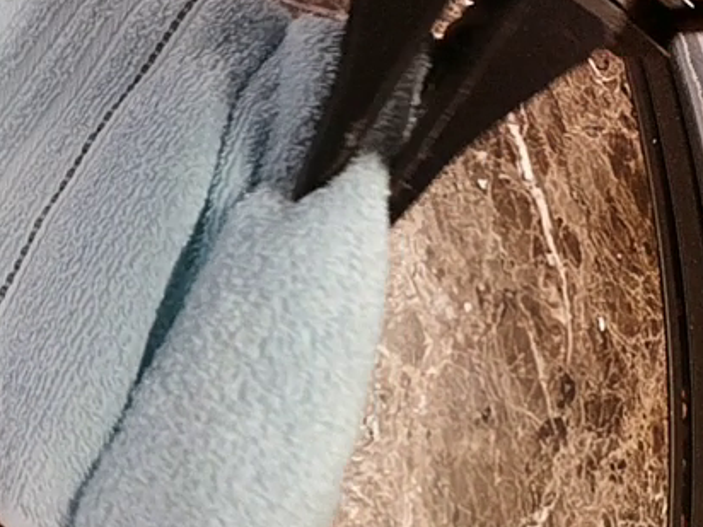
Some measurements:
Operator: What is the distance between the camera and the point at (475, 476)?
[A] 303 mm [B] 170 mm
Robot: B
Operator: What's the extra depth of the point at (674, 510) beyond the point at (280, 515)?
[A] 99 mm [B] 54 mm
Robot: A
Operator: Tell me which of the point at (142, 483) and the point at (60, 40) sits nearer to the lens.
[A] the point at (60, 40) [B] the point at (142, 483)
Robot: B
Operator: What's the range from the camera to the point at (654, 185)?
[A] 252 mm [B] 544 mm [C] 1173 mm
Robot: A
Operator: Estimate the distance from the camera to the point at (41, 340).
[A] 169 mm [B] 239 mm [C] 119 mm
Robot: C
